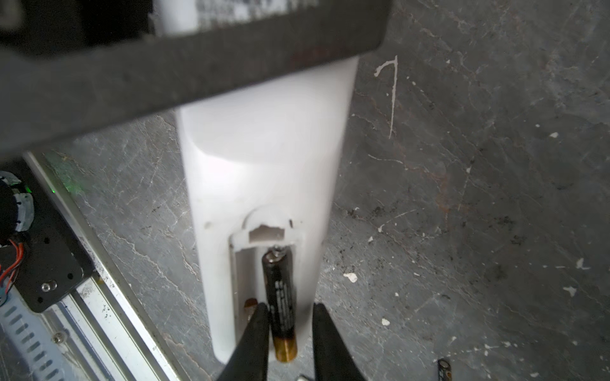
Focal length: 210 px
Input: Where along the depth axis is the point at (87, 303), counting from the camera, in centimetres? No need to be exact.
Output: 22 centimetres
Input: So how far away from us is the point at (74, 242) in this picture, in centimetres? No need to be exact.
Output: 22 centimetres
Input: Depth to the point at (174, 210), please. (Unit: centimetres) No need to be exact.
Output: 21 centimetres
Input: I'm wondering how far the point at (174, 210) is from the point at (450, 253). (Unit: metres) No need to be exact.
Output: 0.27 metres
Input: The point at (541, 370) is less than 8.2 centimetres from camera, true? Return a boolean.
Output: false
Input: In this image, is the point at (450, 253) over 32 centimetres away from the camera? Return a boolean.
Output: false
